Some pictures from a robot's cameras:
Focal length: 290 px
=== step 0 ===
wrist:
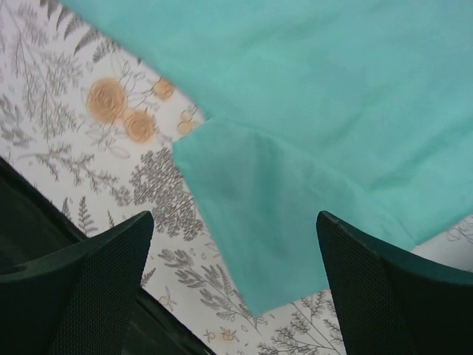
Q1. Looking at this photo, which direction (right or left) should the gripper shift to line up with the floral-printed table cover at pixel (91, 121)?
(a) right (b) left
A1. (b)

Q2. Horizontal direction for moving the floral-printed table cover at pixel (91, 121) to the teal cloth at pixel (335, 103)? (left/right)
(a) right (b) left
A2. (a)

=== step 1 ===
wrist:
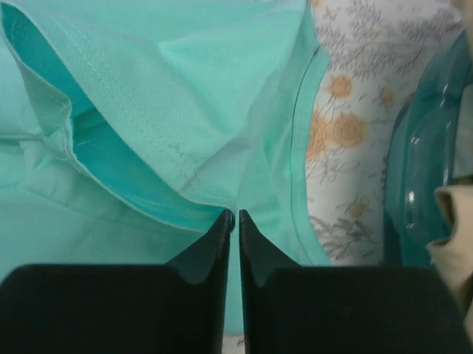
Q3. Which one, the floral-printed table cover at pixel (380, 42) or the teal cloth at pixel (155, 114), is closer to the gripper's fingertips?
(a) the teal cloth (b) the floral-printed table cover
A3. (a)

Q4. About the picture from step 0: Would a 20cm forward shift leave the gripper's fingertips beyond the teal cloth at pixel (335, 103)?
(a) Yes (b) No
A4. (a)

